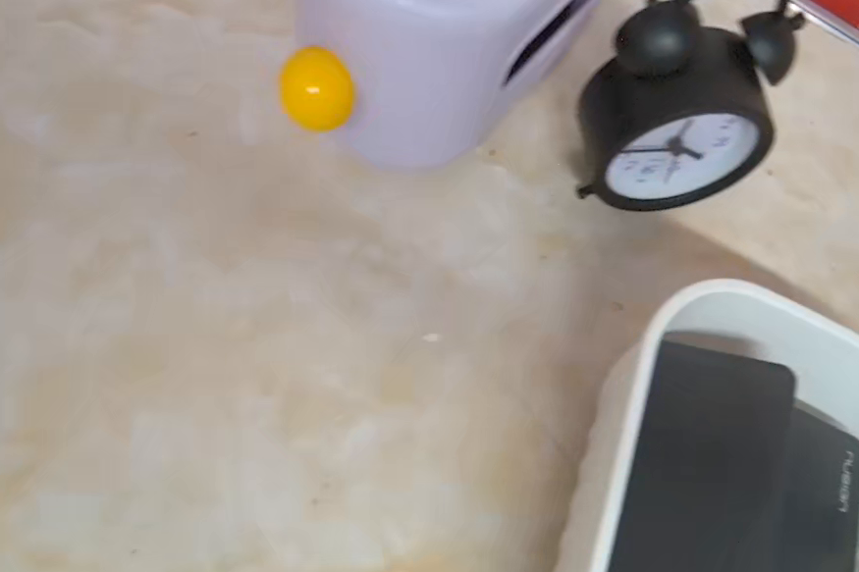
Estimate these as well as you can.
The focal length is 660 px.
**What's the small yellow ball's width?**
Approximately 0.028m

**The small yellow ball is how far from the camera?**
Approximately 0.255m

